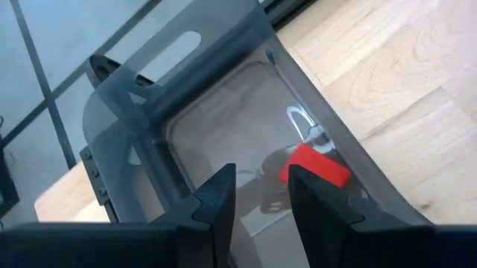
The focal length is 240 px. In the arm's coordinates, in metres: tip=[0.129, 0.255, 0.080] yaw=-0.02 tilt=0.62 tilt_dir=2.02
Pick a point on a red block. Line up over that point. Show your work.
Red block: at (307, 157)
Spot straight below the gripper: (288, 181)
Gap right in the image ~ 0.018 m
Gap up in the image ~ 0.015 m
Image right, in the arm's axes = (cos(yaw), sin(yaw)) = (cos(-0.02), sin(-0.02)) = (1.000, -0.020)
Image up, in the arm's axes = (-sin(yaw), cos(yaw)) = (0.020, 1.000)
Move = gap right * image right + gap up * image up = 0.018 * (1.000, -0.020) + 0.015 * (0.020, 1.000) = (0.018, 0.015) m
Goal = tip + move = (0.129, 0.255) + (0.018, 0.015) = (0.147, 0.270) m
Distance to move = sqrt(0.018**2 + 0.015**2) = 0.023 m
Lined up before moving (within 0.02 m)? 0.023 >= 0.02, so no
